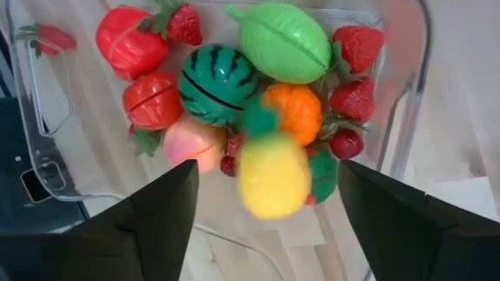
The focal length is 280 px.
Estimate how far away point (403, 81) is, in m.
0.204
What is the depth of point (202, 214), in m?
0.314
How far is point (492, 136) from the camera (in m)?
0.191
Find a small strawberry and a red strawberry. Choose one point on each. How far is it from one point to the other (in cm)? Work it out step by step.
Small strawberry: pixel (228, 160), depth ≈ 24.4 cm
Red strawberry: pixel (351, 98), depth ≈ 19.1 cm
Offset in the image plane ≈ 10.0 cm
Depth offset = 24.4 - 19.1 = 5.3 cm
Straight-line distance = √(offset in the image plane² + depth offset²) = √(10.0² + 5.3²) = 11.3 cm
